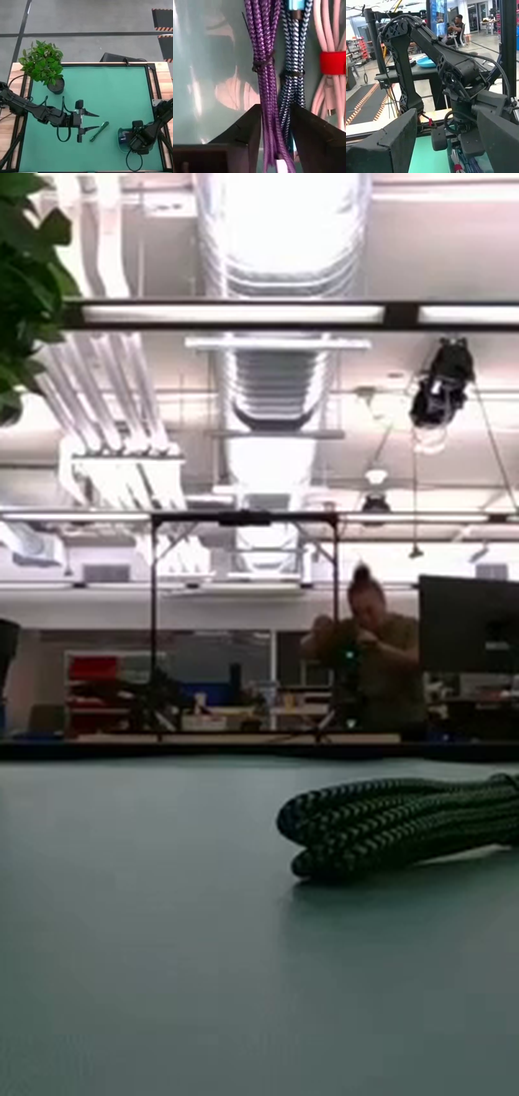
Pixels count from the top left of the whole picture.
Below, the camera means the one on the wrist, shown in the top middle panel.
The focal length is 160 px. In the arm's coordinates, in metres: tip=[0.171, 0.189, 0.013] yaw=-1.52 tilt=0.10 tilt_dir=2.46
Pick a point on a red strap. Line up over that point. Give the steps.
Red strap: at (338, 62)
Going straight down, the gripper lands at: (279, 112)
Error right in the picture: about 0.032 m
Error up in the picture: about 0.038 m
Picture right, in the arm's axes = (cos(yaw), sin(yaw)) = (cos(-1.52), sin(-1.52)) = (0.051, -0.999)
Picture up, in the arm's axes = (-sin(yaw), cos(yaw)) = (0.999, 0.051)
Move = error right * picture right + error up * picture up = 0.032 * (0.051, -0.999) + 0.038 * (0.999, 0.051) = (0.040, -0.030) m
New position = tip + move = (0.171, 0.189) + (0.040, -0.030) = (0.211, 0.159) m
Length of the move = sqrt(0.040^2 + (-0.030)^2) = 0.050 m
Lined up to begin with (within 0.02 m)? 0.050 >= 0.02, so no
